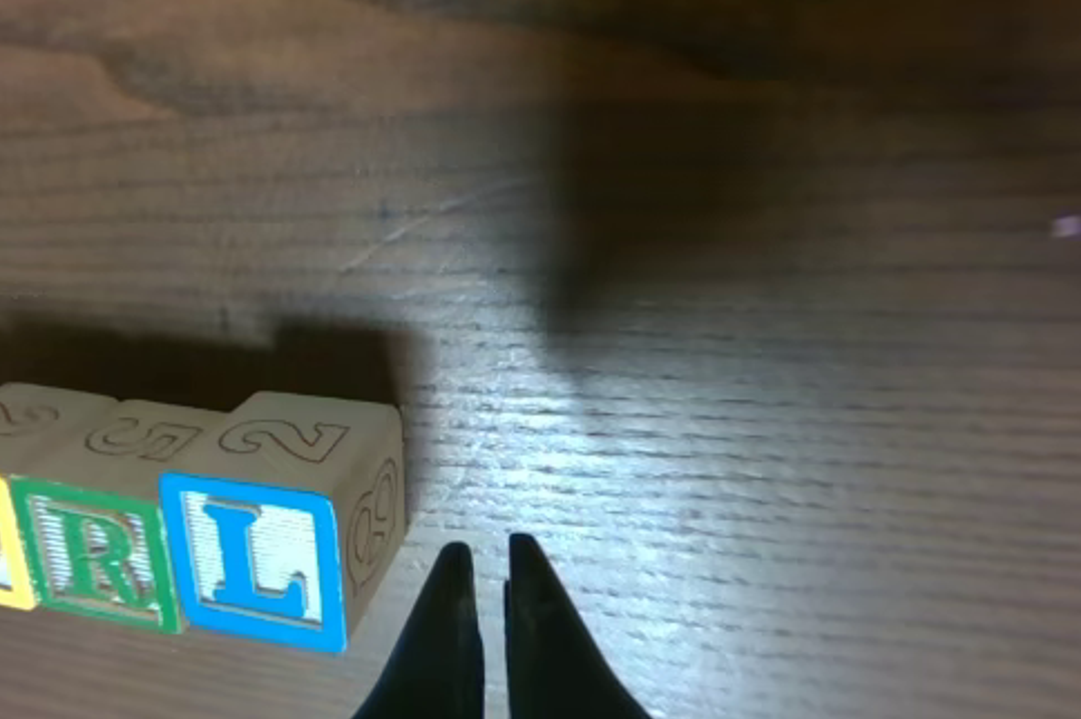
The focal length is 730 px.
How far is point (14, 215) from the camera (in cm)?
13.8
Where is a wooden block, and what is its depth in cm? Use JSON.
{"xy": [284, 485], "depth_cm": 10.8}
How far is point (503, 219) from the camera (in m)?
0.115
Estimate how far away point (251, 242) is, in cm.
12.8
